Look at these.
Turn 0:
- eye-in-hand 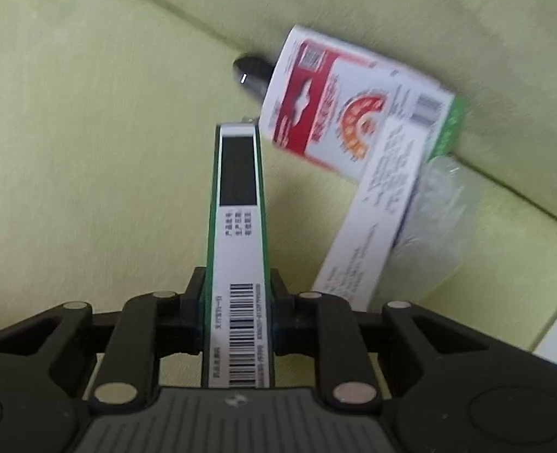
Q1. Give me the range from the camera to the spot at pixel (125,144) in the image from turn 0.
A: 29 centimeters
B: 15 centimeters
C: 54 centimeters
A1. A

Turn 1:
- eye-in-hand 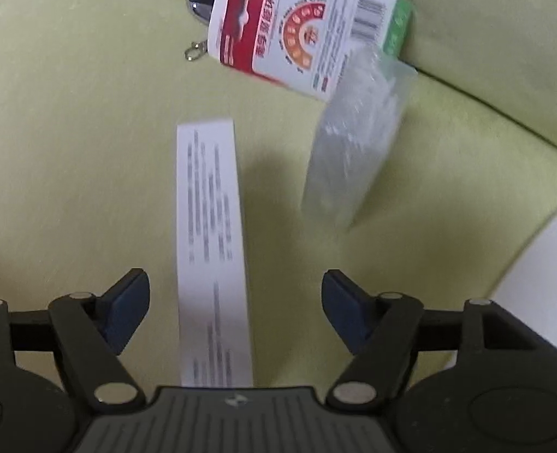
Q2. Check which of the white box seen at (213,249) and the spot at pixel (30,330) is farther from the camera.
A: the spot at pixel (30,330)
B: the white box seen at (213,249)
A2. B

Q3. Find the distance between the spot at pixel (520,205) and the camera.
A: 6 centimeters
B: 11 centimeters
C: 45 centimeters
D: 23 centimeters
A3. D

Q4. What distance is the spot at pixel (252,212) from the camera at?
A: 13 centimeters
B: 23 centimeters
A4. B

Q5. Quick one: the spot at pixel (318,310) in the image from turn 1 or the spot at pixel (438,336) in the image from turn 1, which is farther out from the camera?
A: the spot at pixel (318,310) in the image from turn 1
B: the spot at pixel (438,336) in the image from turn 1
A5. A

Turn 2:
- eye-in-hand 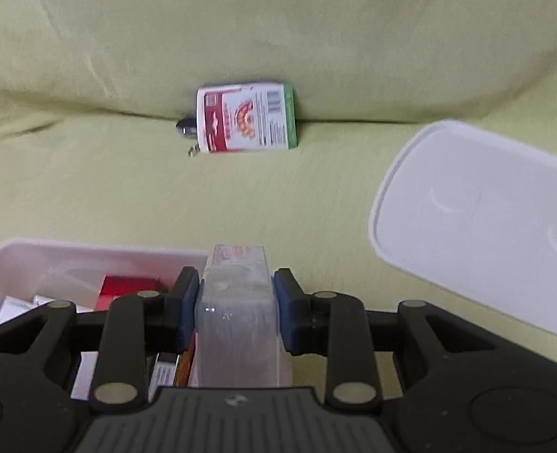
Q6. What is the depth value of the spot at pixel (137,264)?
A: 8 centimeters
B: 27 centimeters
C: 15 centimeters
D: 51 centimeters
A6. B

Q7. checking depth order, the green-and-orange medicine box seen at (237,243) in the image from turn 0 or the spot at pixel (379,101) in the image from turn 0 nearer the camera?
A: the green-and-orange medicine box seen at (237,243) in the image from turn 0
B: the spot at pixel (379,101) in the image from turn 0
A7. A

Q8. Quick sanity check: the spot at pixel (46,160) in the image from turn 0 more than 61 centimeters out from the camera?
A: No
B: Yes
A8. A

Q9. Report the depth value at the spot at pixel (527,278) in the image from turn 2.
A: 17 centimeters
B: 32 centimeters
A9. B

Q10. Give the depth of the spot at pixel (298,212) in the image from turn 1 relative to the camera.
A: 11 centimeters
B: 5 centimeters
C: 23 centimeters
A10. C

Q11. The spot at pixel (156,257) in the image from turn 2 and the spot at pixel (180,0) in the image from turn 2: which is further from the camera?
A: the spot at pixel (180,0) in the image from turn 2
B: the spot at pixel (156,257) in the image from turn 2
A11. A

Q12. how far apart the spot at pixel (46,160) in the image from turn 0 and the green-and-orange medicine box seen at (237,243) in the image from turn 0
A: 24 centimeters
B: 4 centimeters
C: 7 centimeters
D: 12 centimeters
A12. A

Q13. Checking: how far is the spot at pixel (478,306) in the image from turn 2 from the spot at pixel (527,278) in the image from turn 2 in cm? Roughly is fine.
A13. 6 centimeters

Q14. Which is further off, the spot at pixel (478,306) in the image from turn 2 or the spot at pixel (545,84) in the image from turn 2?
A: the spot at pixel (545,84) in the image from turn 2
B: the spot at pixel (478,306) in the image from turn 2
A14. A

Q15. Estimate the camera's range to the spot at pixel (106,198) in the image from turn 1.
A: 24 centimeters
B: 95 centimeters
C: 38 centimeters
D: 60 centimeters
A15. A

